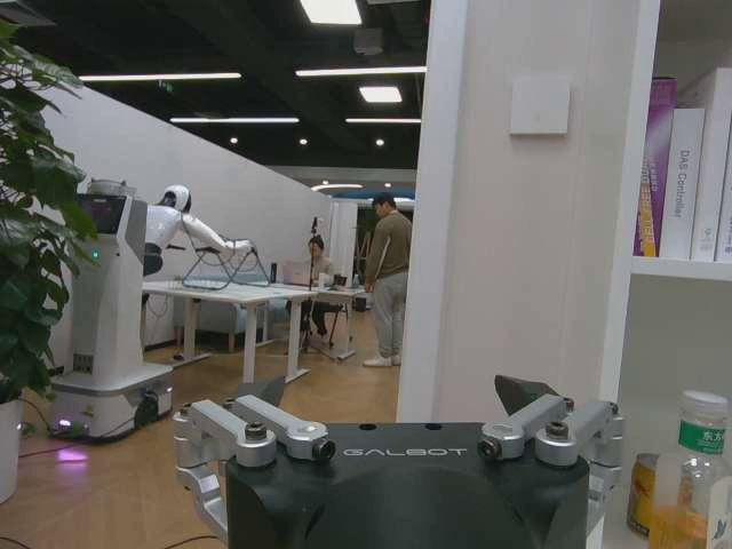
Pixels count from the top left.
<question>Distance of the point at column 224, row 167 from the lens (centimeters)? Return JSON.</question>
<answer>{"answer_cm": 491.7}</answer>
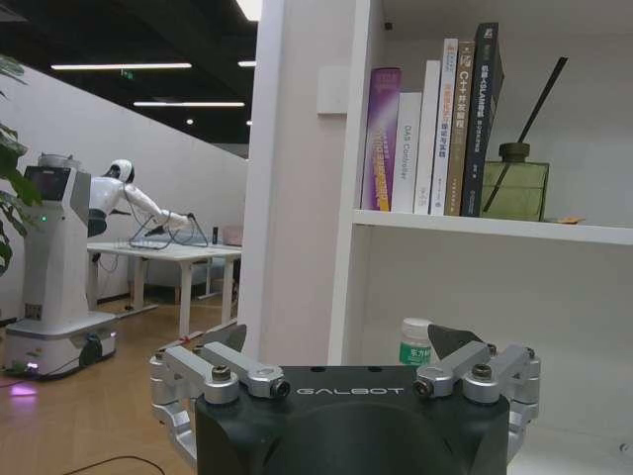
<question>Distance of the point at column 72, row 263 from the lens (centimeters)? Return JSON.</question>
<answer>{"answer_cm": 234.0}</answer>
